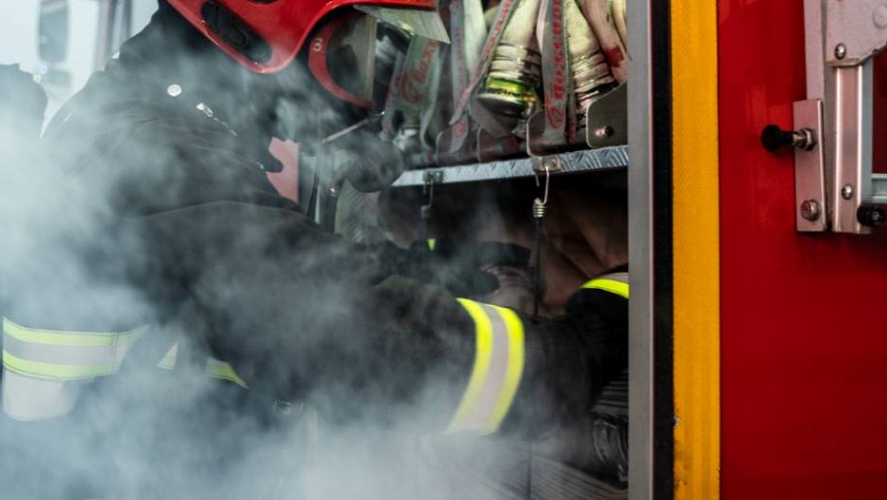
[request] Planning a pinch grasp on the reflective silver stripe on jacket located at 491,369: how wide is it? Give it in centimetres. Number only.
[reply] 4.5
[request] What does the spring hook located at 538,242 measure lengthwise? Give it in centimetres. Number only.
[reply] 18.5
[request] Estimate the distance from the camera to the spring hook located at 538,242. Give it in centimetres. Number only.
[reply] 124.3
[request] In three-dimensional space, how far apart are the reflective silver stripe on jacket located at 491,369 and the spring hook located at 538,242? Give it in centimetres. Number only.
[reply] 33.0
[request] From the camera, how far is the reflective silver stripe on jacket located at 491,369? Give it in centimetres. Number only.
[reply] 93.9
